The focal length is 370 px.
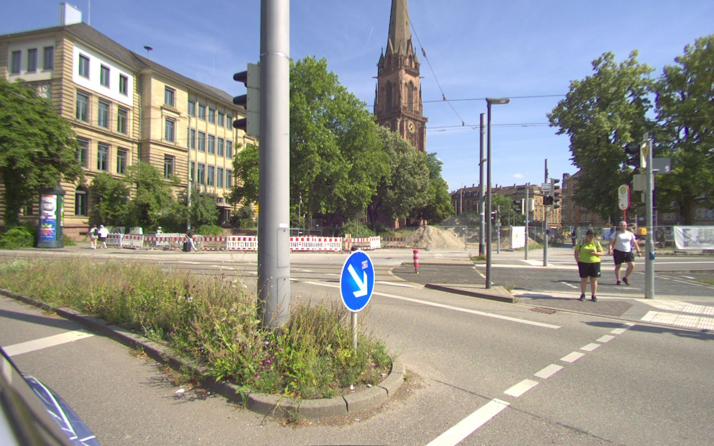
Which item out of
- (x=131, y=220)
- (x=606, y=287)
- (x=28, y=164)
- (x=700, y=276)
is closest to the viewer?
(x=606, y=287)

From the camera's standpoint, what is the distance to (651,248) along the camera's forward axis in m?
8.24

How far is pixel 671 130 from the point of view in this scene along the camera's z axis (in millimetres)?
39435

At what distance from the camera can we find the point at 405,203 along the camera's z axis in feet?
161

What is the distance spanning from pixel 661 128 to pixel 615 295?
37139 mm

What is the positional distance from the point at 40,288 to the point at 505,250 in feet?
101

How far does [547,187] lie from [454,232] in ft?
89.4

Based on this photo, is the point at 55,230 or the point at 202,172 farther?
the point at 202,172

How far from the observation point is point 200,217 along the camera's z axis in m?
34.3

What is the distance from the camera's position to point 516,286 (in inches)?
402

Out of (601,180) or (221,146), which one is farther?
(221,146)

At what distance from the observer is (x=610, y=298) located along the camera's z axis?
807 centimetres

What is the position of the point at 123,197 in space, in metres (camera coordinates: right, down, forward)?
(-24.40, -2.52, 39.75)

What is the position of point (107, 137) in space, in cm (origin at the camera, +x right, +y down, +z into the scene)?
(-2598, -872, 3955)

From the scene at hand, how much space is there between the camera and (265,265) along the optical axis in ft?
52.9

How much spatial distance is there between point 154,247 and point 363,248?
32596 millimetres

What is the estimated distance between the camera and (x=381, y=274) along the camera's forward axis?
13.0 meters

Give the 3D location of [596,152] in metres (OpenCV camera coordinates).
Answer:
(24.74, -6.76, 37.46)

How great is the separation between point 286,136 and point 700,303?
29.3 ft

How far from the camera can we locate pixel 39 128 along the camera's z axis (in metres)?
26.9

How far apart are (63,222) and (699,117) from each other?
60.5m

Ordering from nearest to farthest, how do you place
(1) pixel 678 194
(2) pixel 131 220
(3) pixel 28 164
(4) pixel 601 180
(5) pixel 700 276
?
(5) pixel 700 276
(3) pixel 28 164
(2) pixel 131 220
(1) pixel 678 194
(4) pixel 601 180

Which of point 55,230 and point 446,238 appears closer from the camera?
point 55,230
